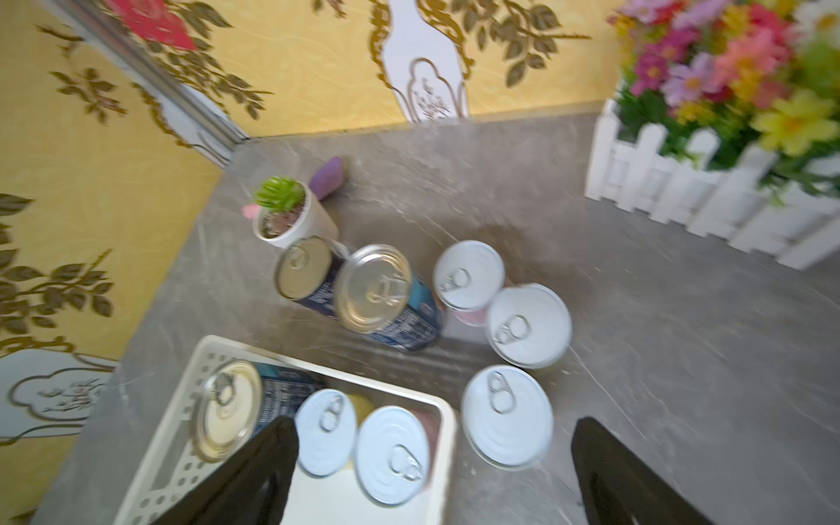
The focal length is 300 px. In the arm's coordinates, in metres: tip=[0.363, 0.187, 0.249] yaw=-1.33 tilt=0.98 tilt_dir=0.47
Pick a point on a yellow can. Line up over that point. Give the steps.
Yellow can: pixel (507, 415)
Going straight down, the gripper lands at: (498, 430)
Offset right in the picture ≈ 0.009 m
Offset up in the picture ≈ 0.010 m
Picture right, in the arm's axes = (cos(yaw), sin(yaw)) = (cos(-1.33), sin(-1.33)) = (0.238, -0.971)
Picture up, in the arm's axes = (-sin(yaw), cos(yaw)) = (0.971, 0.238)
Move = offset right × picture right + offset up × picture up = 0.009 × (0.238, -0.971) + 0.010 × (0.971, 0.238) = (0.012, -0.006) m
Goal = tip + move = (0.363, 0.187) + (0.012, -0.006) = (0.375, 0.181) m
Distance to move = √(0.012² + (-0.006)²) = 0.013 m
Already lined up (within 0.02 m)? 0.013 < 0.02, so yes
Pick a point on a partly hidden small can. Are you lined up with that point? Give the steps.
Partly hidden small can: pixel (529, 324)
Going straight down, the gripper lands at: (498, 430)
Offset right in the picture ≈ 0.038 m
Offset up in the picture ≈ 0.082 m
Picture right, in the arm's axes = (cos(yaw), sin(yaw)) = (cos(-1.33), sin(-1.33)) = (0.238, -0.971)
Picture up, in the arm's axes = (-sin(yaw), cos(yaw)) = (0.971, 0.238)
Move = offset right × picture right + offset up × picture up = 0.038 × (0.238, -0.971) + 0.082 × (0.971, 0.238) = (0.089, -0.017) m
Goal = tip + move = (0.363, 0.187) + (0.089, -0.017) = (0.452, 0.170) m
Distance to move = √(0.089² + (-0.017)²) = 0.091 m
Lined up (within 0.02 m)? 0.091 ≥ 0.02, so no
